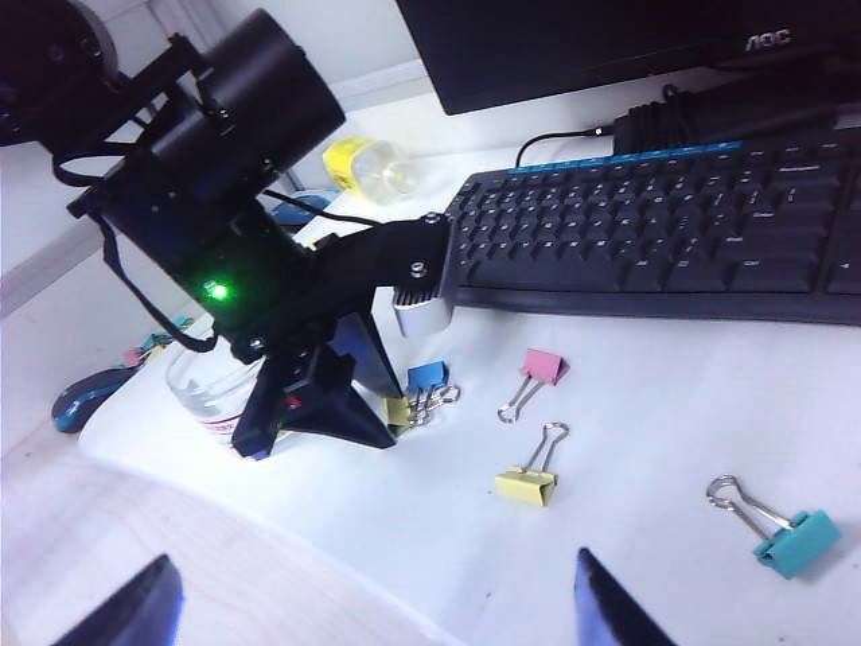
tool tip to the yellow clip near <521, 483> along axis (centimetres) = 14.5
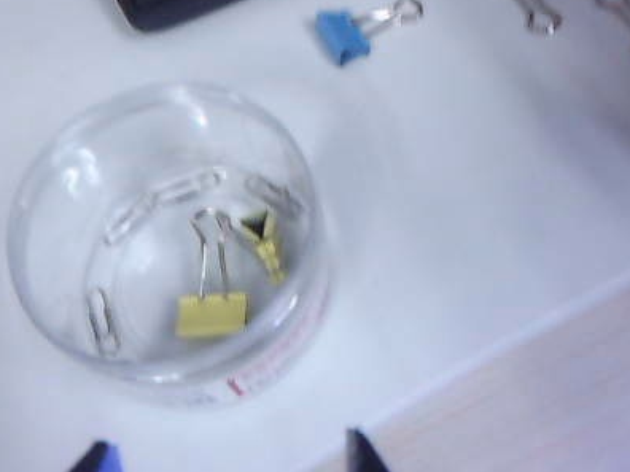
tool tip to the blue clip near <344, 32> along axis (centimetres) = 24.8
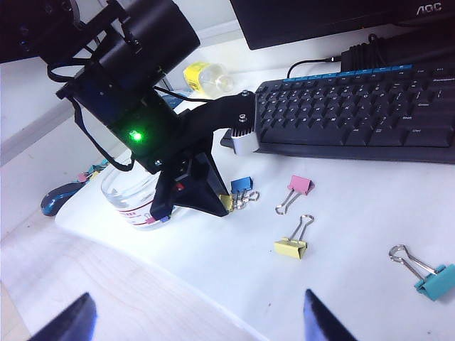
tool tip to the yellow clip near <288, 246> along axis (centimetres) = 14.7
